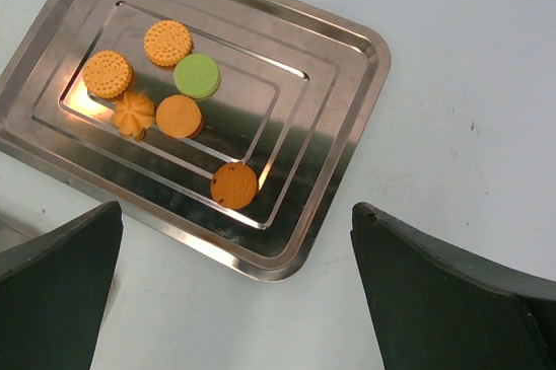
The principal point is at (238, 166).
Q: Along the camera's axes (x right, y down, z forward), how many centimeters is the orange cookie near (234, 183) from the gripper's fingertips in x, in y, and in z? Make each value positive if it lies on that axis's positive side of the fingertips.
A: [-0.2, -0.1, 21.1]
